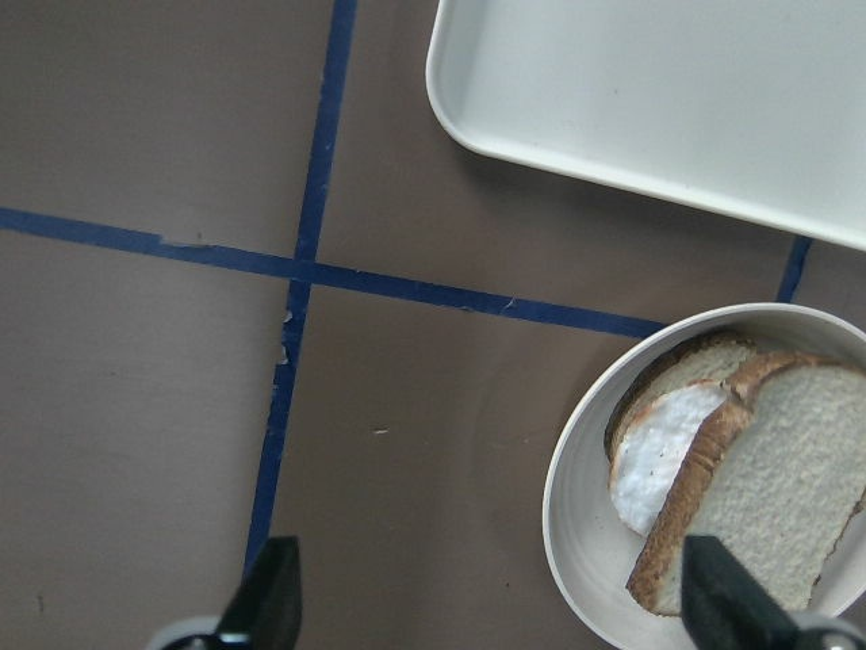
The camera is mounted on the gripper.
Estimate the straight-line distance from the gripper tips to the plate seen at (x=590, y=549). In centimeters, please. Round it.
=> about 20 centimeters
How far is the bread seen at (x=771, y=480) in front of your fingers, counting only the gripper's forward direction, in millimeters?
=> about 132 millimeters
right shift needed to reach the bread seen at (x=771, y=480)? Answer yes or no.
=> yes
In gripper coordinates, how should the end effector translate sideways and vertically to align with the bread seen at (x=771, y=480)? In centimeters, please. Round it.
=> right by 14 centimeters, down by 3 centimeters
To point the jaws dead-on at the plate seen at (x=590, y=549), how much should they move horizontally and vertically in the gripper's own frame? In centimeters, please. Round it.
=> right by 7 centimeters, down by 8 centimeters
